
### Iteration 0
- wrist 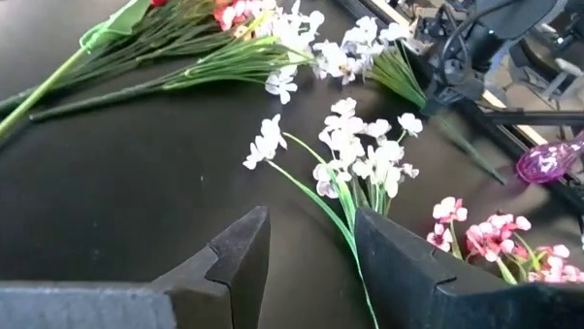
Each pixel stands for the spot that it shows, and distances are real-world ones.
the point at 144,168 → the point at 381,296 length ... 21 cm.
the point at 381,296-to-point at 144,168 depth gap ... 16 cm.
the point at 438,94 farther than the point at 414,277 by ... 37 cm.

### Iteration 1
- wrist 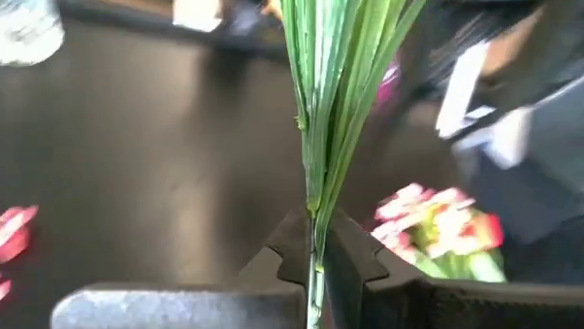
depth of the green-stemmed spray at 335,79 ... 8 cm.
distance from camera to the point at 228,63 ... 42 cm.
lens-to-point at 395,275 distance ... 6 cm.
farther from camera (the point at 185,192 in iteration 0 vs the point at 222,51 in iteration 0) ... The point at 222,51 in iteration 0.
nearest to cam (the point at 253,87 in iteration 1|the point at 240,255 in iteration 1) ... The point at 240,255 in iteration 1.
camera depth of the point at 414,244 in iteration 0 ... 8 cm.
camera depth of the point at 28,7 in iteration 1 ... 28 cm.
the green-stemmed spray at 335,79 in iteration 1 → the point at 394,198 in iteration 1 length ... 36 cm.
